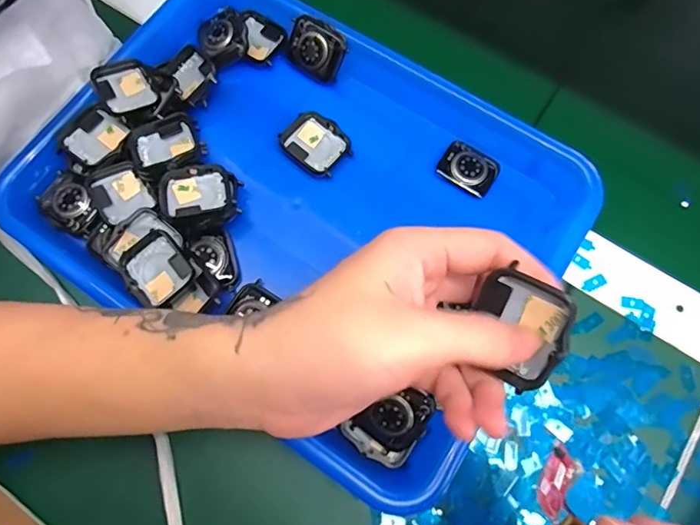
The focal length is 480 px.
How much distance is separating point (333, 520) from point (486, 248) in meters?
0.190

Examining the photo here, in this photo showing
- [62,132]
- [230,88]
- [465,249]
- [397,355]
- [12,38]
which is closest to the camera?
[397,355]

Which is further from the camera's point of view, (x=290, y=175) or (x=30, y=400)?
(x=290, y=175)

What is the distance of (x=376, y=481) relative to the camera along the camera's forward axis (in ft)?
0.895

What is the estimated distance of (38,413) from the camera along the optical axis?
226 mm

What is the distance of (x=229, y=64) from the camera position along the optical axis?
342 millimetres

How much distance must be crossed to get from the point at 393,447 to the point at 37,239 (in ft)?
0.863

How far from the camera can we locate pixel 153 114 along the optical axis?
0.313 m

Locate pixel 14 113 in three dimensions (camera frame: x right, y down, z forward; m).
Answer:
(-0.219, -0.097, 0.298)

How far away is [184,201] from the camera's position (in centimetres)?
30.5

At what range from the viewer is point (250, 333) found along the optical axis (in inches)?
7.25

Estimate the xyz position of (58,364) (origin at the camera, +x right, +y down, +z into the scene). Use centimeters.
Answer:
(-12.8, 4.4, 20.5)

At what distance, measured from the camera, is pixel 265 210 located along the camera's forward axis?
1.087ft

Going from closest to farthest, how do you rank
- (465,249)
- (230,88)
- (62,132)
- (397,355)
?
1. (397,355)
2. (465,249)
3. (62,132)
4. (230,88)

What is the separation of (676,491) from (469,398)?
0.183 meters

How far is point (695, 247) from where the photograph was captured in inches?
39.81

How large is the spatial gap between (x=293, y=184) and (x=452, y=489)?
8.51 inches

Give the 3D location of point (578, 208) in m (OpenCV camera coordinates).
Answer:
(0.144, -0.035, 0.312)

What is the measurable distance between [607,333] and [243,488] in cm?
24.7

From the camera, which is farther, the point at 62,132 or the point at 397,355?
the point at 62,132

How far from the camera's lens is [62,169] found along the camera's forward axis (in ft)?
1.037

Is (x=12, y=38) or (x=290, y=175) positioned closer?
(x=12, y=38)

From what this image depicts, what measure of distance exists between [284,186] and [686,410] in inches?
11.35
